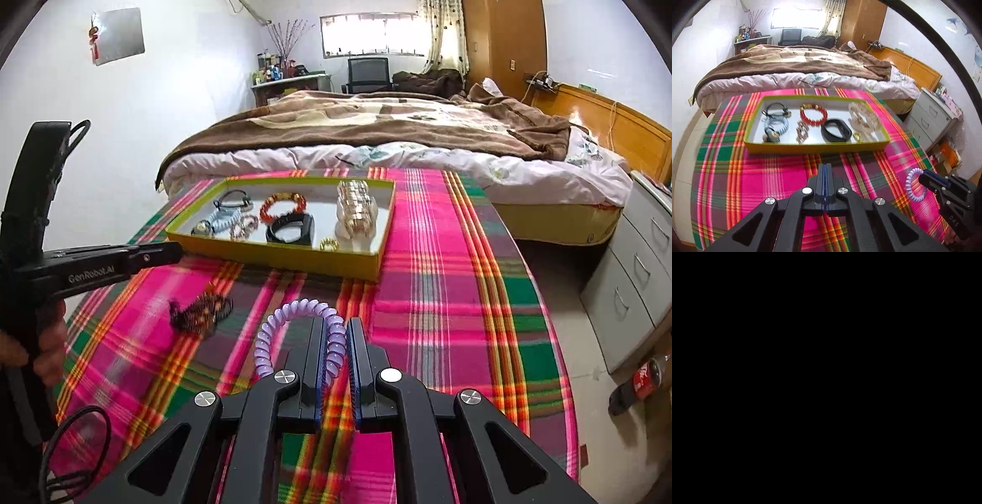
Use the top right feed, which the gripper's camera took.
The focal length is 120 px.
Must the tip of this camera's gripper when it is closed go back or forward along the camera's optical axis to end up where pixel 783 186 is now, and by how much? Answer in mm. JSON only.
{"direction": "forward", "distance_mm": 31}

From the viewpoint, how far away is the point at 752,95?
30.8 centimetres

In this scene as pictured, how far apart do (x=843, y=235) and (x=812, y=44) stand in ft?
8.356

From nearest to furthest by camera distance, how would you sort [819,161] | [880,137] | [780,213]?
[780,213] → [819,161] → [880,137]

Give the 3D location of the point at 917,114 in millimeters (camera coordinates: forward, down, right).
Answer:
(838, -191, 838)

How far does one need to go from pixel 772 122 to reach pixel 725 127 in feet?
0.414

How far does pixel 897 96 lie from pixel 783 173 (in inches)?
39.27

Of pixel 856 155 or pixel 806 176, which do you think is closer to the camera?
pixel 806 176

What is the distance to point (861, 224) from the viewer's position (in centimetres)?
4.6

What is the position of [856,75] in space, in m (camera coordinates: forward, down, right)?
(0.777, -0.445, 0.224)

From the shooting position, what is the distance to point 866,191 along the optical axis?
0.577ft

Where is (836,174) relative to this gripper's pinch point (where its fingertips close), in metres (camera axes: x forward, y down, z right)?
(0.060, 0.030, 0.018)

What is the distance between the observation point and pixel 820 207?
0.066 meters

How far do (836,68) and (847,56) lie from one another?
33.37 inches

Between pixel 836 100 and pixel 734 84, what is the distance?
55.7cm

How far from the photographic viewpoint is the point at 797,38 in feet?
6.006

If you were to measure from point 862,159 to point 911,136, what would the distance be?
221mm

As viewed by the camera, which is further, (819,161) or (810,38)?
(810,38)

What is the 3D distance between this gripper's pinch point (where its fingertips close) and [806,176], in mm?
65

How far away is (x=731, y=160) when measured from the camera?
0.164 meters

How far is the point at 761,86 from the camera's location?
0.516m

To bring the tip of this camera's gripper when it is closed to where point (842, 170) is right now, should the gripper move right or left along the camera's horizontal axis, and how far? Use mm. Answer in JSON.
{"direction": "right", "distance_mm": 30}

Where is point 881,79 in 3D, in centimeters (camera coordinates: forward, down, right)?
(83.4, -47.1, 45.9)

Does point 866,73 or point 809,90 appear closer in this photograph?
point 809,90

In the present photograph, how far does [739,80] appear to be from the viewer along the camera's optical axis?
18.08 inches

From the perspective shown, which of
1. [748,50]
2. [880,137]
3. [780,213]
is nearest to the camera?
[780,213]

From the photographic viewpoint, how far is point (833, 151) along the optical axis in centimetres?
21.2
